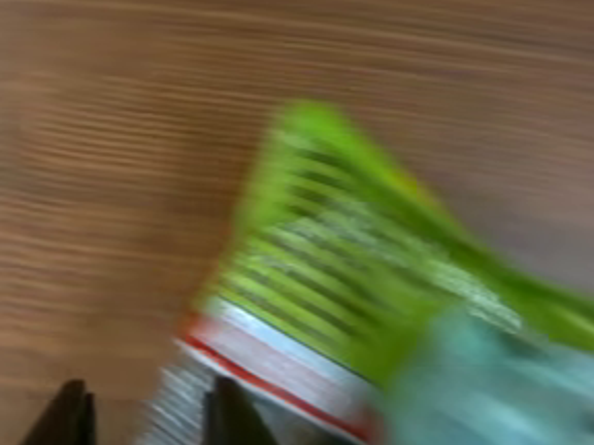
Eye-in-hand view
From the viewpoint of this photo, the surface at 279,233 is eight inches away.
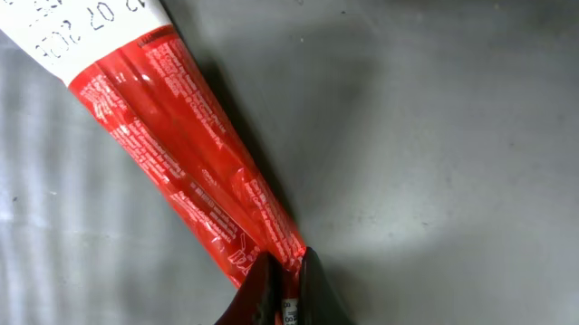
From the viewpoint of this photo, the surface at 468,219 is four inches away.
